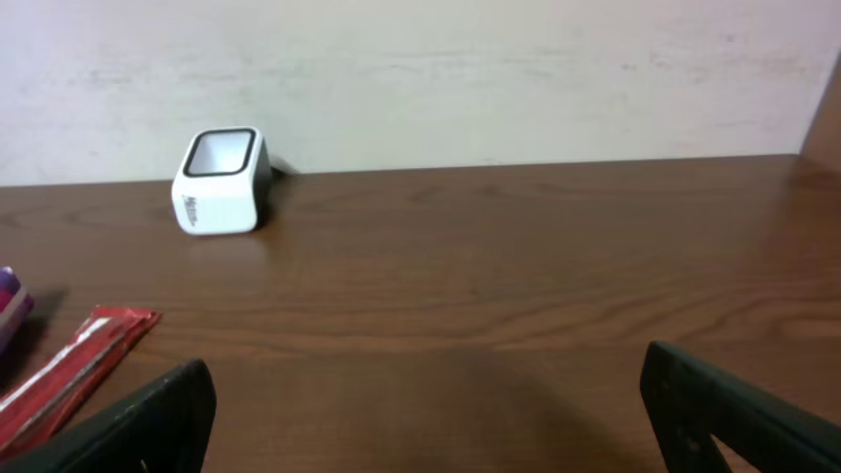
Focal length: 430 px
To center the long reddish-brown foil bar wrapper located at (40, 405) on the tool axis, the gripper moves 237 millimetres to the left and 137 millimetres down.
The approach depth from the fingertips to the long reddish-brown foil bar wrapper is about 123 millimetres.
